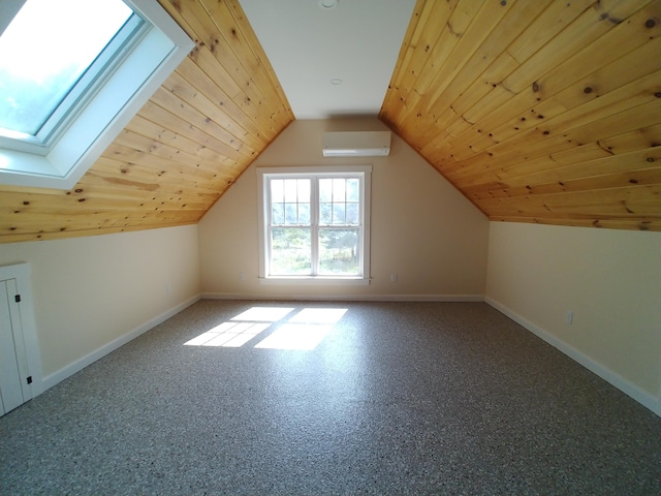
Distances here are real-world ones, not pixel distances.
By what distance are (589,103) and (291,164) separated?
10.3 feet

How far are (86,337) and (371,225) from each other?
3.34m

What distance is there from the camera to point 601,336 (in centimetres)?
216

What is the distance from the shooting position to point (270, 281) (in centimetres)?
404

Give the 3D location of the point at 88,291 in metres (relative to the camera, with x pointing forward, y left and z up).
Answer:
(2.33, 2.14, -0.39)

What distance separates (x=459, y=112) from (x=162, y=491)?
312 cm

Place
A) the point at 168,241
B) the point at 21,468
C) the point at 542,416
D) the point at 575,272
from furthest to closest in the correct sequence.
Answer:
the point at 168,241 > the point at 575,272 > the point at 542,416 > the point at 21,468

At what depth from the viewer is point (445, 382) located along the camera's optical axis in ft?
6.79

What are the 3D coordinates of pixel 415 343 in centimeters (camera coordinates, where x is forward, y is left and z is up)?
(271, -87, -98)

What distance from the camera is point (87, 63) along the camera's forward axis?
151 centimetres

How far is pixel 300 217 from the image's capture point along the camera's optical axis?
402cm

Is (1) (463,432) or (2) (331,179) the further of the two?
(2) (331,179)

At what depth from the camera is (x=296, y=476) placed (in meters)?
1.33

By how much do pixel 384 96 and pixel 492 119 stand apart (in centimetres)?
123

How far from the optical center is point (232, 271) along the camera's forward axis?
13.3 feet

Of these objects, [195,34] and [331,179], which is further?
[331,179]

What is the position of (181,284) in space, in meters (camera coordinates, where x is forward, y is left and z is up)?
(3.64, 2.05, -0.50)

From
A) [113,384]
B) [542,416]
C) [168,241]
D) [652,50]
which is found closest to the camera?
[652,50]

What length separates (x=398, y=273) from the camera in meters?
3.93

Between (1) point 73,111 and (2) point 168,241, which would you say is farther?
(2) point 168,241

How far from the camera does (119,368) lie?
2270 mm

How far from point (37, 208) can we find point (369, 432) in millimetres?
2518

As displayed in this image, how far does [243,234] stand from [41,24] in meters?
2.85
